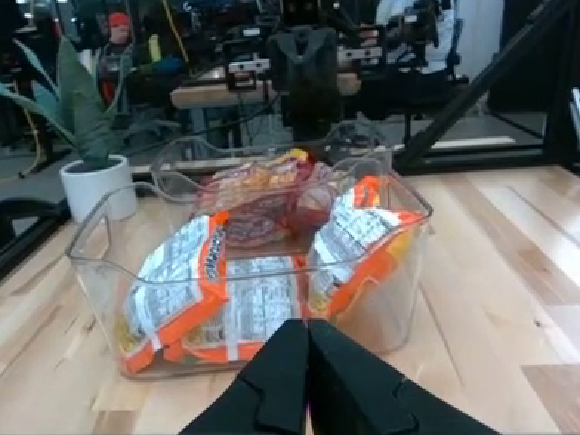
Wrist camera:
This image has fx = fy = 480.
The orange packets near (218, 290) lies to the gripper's left.
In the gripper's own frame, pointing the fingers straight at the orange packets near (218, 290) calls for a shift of 41 millimetres to the left and 89 millimetres down.
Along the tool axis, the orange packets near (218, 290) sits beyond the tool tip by 229 millimetres.
